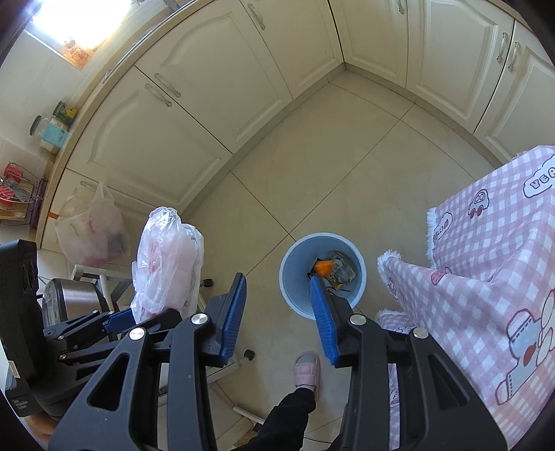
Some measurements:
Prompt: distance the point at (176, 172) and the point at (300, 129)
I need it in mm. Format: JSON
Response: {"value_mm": 639}

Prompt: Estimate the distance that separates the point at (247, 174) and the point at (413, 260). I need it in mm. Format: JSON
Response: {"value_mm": 853}

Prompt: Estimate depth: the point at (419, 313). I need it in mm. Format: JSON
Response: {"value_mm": 242}

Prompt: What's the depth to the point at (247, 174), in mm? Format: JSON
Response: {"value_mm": 1050}

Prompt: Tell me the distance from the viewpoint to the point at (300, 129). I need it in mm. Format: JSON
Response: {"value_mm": 1007}

